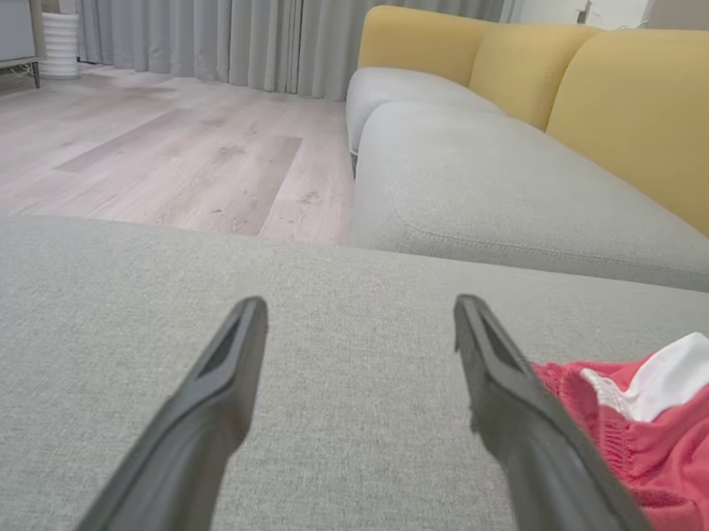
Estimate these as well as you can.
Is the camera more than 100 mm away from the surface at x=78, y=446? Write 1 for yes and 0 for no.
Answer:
1
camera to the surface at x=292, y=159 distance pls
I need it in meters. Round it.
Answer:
2.02
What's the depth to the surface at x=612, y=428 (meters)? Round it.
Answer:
0.22
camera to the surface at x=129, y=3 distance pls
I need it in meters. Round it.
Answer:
3.33
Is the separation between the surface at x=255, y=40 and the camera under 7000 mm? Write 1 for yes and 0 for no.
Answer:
1
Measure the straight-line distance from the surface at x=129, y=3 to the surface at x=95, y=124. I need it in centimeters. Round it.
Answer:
182
